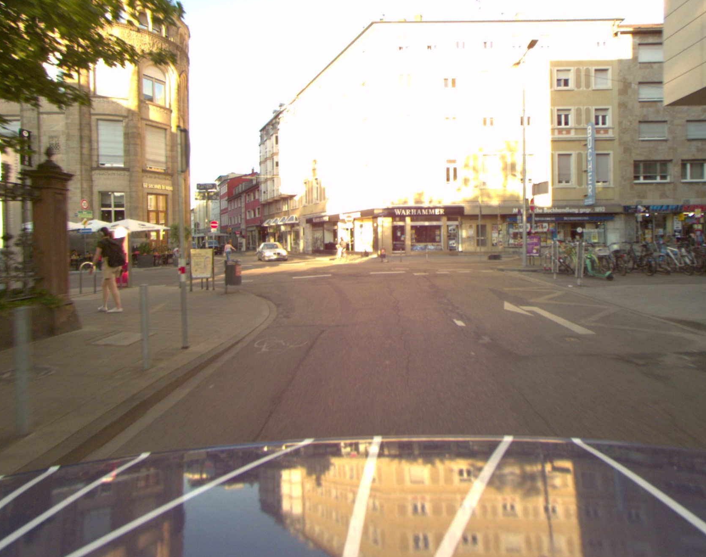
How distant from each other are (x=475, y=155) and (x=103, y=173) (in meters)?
27.9

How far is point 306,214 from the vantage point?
4177 cm

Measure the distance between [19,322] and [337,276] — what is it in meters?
10.8

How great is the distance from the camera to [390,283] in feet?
43.3

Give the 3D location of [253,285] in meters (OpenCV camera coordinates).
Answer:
(-3.55, 0.21, 14.45)

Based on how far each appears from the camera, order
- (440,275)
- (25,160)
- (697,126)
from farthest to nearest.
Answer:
(697,126) > (440,275) > (25,160)

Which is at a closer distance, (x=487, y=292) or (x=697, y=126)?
(x=487, y=292)

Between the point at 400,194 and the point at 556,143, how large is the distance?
12.2 m

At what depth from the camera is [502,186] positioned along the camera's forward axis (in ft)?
90.7

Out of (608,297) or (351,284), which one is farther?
(351,284)

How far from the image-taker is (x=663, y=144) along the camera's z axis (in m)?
26.4

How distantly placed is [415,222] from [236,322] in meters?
27.5

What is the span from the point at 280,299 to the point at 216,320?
2866 millimetres

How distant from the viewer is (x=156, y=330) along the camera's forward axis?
7254 millimetres

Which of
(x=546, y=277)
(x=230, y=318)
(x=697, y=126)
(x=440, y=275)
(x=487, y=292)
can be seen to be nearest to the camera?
(x=230, y=318)

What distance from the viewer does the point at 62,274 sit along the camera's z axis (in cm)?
619

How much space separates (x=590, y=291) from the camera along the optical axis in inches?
405

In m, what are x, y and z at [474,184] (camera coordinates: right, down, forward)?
(9.16, -7.05, 27.77)

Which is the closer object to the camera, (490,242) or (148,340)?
(148,340)

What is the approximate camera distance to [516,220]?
27587 mm

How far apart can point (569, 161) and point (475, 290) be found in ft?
73.9

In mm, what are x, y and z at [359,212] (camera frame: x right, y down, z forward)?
(638, -5236, 29957)

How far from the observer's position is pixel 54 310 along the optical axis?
19.9 ft
